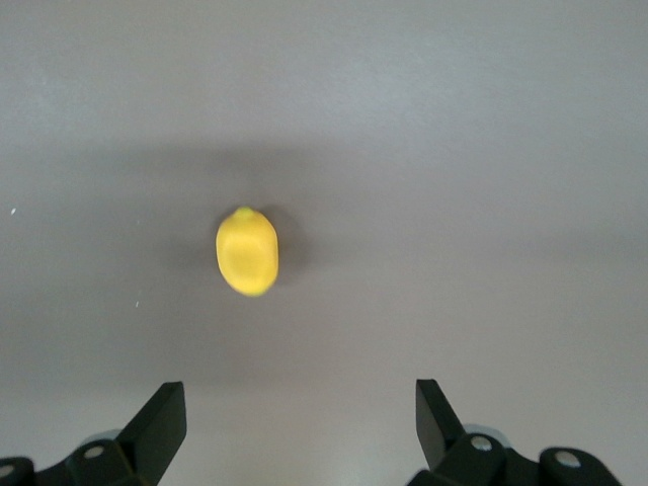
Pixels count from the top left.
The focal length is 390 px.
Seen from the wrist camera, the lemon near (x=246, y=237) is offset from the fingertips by 6 centimeters left.
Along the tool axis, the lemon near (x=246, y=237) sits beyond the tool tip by 22 centimeters.
